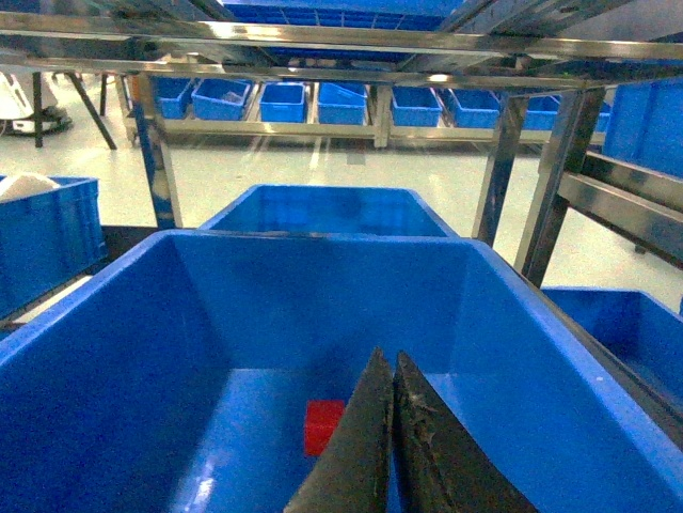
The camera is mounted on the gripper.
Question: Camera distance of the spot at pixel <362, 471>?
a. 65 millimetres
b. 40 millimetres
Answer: a

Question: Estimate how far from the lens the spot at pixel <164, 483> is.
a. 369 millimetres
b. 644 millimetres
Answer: a

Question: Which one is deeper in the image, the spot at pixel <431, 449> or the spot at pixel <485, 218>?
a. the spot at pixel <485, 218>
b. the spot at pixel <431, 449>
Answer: a

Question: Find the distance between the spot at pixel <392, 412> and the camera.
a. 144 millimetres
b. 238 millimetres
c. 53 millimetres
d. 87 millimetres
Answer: d

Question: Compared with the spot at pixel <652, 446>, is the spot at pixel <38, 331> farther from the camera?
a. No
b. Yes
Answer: b

